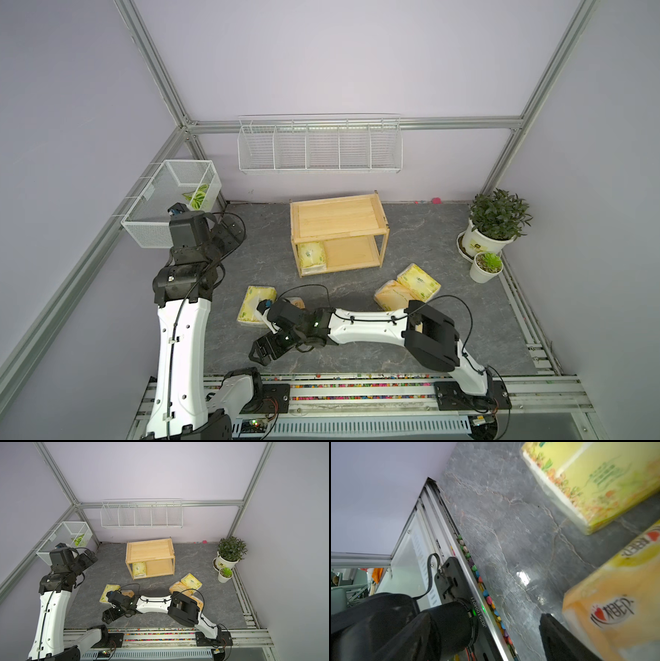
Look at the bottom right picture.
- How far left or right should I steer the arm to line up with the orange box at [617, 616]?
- 8.6 centimeters to the right.
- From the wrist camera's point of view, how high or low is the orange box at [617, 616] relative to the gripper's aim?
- 1.5 centimeters up.
